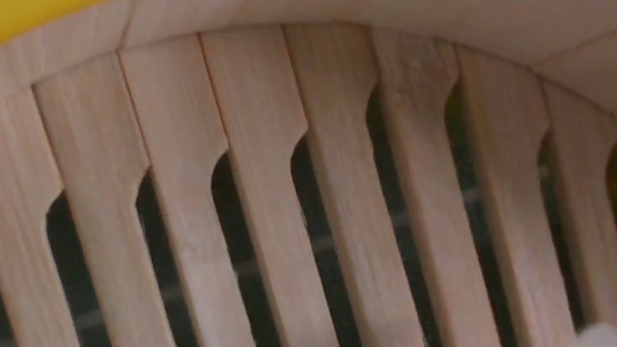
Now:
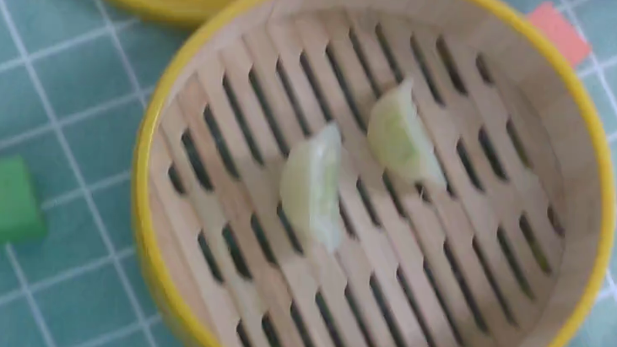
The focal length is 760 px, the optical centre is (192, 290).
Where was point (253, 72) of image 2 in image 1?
[63, 209]
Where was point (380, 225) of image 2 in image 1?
out of view
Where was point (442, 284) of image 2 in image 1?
out of view
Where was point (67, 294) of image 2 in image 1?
out of view
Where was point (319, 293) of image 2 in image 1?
out of view
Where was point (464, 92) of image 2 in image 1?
out of view
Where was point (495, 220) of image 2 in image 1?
out of view
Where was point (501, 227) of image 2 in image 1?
out of view
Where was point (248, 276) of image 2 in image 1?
out of view
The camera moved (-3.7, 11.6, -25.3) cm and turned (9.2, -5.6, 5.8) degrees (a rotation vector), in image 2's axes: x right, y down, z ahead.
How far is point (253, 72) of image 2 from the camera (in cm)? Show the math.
Match in image 1: (63, 209)
Lens distortion: small
With the camera's turn undone = (63, 209) rotated by (-9.2, 5.6, -5.8) degrees = (137, 341)
Shift in y = 341 - 72 = 269 px
Pixels from centre = 341 - 290 = 51 px
Depth = (focal length * move down - pixels from centre * move ahead) / shift = (760 * 11.6 - 51 * (-25.3)) / 269 = (8816 - (-1290.3)) / 269 = 10106.3 / 269 = 37.6 cm
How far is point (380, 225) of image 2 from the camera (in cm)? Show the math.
Match in image 1: out of view, so can't triangulate
Estimated depth ≈ 37.0 cm
